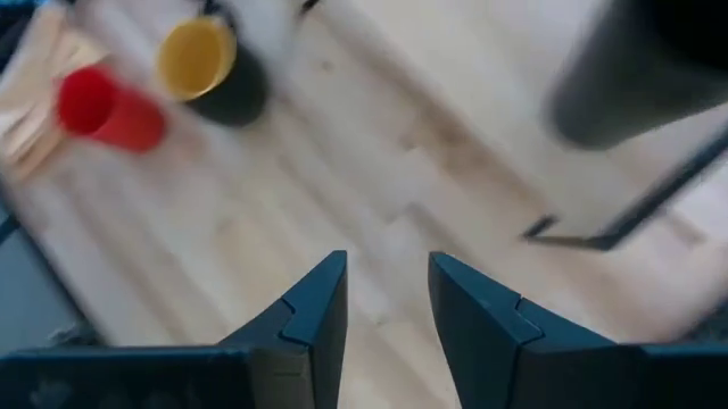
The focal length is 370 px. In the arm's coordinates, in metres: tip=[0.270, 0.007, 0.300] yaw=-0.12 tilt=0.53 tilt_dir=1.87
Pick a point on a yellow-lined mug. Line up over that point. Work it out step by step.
Yellow-lined mug: at (216, 89)
Going straight down, the gripper lands at: (438, 255)
Error right in the picture ≈ -0.211 m
Error up in the picture ≈ 0.167 m
Picture right, in the arm's axes = (cos(yaw), sin(yaw)) = (cos(-0.12), sin(-0.12)) = (0.993, -0.120)
Picture up, in the arm's axes = (-sin(yaw), cos(yaw)) = (0.120, 0.993)
Move = error right * picture right + error up * picture up = -0.211 * (0.993, -0.120) + 0.167 * (0.120, 0.993) = (-0.189, 0.191) m
Target = tip + move = (0.270, 0.007) + (-0.189, 0.191) = (0.081, 0.198) m
Distance to move = sqrt((-0.189)^2 + 0.191^2) = 0.269 m
Already lined up (within 0.02 m)? 0.269 >= 0.02, so no
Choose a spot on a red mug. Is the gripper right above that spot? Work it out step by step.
Red mug: at (112, 120)
Going straight down, the gripper lands at: (438, 255)
Error right in the picture ≈ -0.344 m
Error up in the picture ≈ 0.146 m
Picture right, in the arm's axes = (cos(yaw), sin(yaw)) = (cos(-0.12), sin(-0.12)) = (0.993, -0.120)
Picture up, in the arm's axes = (-sin(yaw), cos(yaw)) = (0.120, 0.993)
Move = error right * picture right + error up * picture up = -0.344 * (0.993, -0.120) + 0.146 * (0.120, 0.993) = (-0.324, 0.186) m
Target = tip + move = (0.270, 0.007) + (-0.324, 0.186) = (-0.054, 0.193) m
Distance to move = sqrt((-0.324)^2 + 0.186^2) = 0.374 m
Lined up (within 0.02 m)? 0.374 >= 0.02, so no
